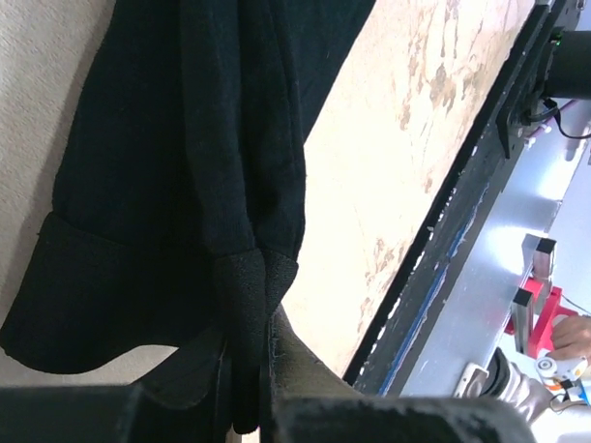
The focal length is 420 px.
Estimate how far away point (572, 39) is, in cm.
39.5
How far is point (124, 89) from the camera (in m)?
0.12
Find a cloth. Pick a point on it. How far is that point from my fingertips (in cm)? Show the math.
Where the fingertips would meet: pixel (255, 303), depth ≈ 14.8 cm
Cloth: pixel (169, 241), depth ≈ 13.6 cm
Forward = object depth − fingertip depth = 13.6 − 14.8 = -1.2 cm
Right of the fingertips ≈ -2.7 cm
Down from the fingertips ≈ -2.2 cm
Total distance = √(forward² + right² + down²) = √((-1.2)² + (-2.7)² + (-2.2)²) = 3.7 cm
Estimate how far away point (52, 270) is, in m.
0.12
